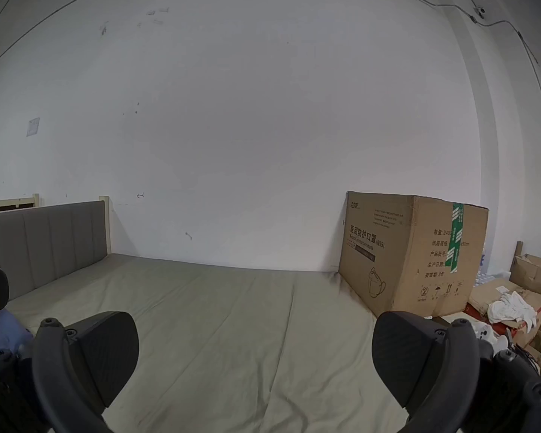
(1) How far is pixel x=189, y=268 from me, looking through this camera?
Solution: Approximately 1112 millimeters.
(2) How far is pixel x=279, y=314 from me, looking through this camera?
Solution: Approximately 752 millimeters.
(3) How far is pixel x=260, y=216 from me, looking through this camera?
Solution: Approximately 1211 millimeters.
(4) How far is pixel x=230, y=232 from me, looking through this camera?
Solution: Approximately 1212 millimeters.
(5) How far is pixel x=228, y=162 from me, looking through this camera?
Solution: Approximately 1164 millimeters.
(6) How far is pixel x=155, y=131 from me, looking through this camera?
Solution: Approximately 1111 millimeters.
